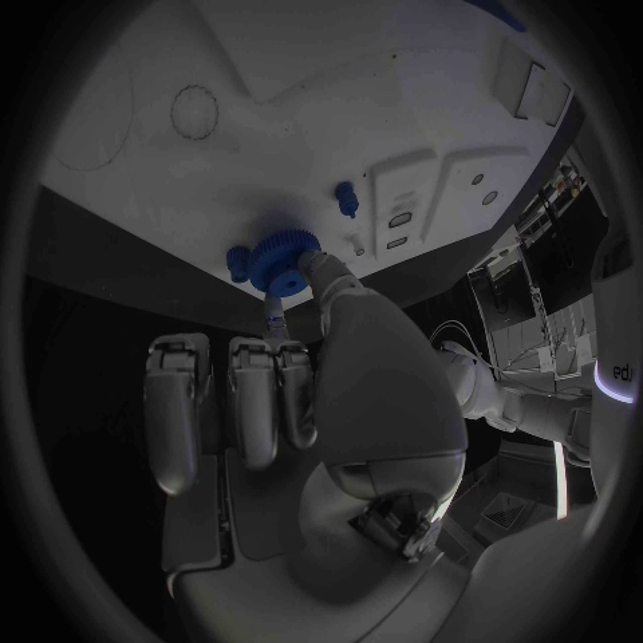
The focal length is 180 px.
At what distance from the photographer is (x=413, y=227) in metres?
0.166

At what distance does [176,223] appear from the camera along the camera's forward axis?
0.308 feet

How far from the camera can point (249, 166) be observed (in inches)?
3.31

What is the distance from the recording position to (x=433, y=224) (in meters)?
0.163

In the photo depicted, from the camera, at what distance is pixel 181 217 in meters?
0.093

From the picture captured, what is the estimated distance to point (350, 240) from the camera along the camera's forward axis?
0.583ft

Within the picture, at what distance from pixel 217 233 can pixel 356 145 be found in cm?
10.9

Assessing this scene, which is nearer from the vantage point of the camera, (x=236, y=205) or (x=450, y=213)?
(x=236, y=205)

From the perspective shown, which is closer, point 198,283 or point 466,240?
point 198,283

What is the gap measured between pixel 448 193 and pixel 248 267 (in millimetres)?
187

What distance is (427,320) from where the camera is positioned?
3.812 ft

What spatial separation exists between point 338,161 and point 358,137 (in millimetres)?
18

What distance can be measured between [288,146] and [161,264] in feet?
0.445

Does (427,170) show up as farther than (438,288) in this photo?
No

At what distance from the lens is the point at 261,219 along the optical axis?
122mm

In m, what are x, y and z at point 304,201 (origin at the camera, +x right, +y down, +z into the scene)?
(-0.009, -0.070, 0.120)

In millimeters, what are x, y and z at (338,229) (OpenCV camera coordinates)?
(19, -68, 158)
